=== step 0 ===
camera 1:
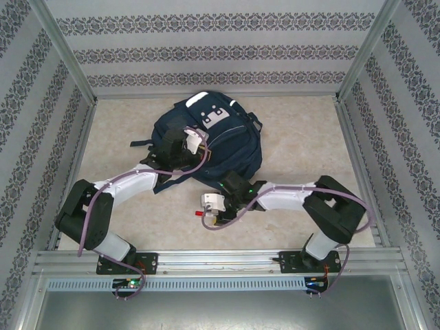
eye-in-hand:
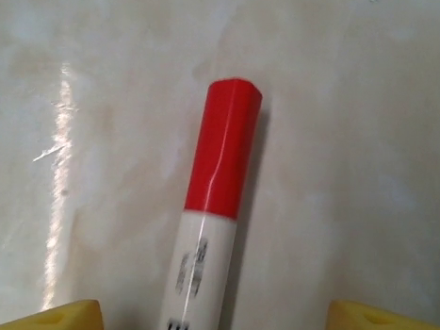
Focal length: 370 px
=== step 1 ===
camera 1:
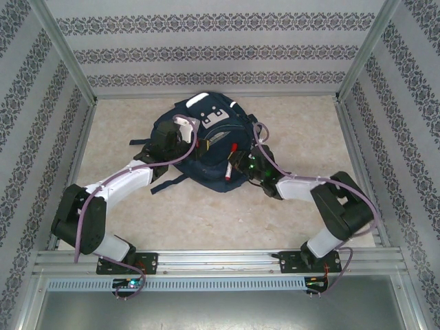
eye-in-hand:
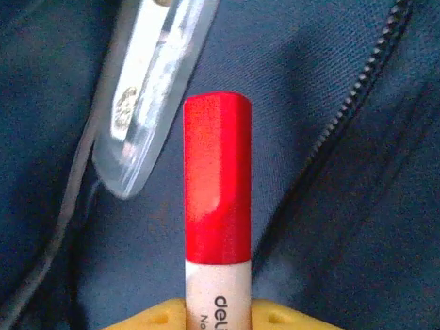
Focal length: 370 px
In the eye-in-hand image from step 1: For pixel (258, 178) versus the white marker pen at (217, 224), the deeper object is pixel (258, 178).
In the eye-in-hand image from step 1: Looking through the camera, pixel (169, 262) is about 149 mm away.
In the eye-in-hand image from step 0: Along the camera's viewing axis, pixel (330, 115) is 121 mm out.
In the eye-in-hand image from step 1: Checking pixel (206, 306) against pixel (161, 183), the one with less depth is pixel (206, 306).
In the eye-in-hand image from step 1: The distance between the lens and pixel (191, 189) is 84 mm.
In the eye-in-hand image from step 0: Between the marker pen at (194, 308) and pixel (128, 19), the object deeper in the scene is pixel (128, 19).
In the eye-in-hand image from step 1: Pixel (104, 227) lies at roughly 185 mm from the camera.
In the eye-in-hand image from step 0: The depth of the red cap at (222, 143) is 101 mm.
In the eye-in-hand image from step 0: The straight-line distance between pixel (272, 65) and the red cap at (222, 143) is 38 mm.
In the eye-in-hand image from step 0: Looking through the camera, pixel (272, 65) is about 123 mm away.
